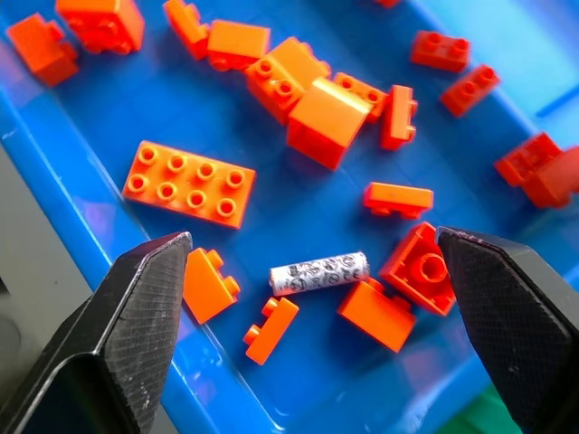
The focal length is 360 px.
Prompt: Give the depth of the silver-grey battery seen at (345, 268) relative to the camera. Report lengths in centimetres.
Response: It's 16.8 centimetres away.

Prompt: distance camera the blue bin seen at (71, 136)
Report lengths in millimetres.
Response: Roughly 182 millimetres.

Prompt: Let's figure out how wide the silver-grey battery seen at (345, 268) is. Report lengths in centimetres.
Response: Around 1.3 centimetres across.

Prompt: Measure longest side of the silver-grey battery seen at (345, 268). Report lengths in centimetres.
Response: It's 4.7 centimetres long.

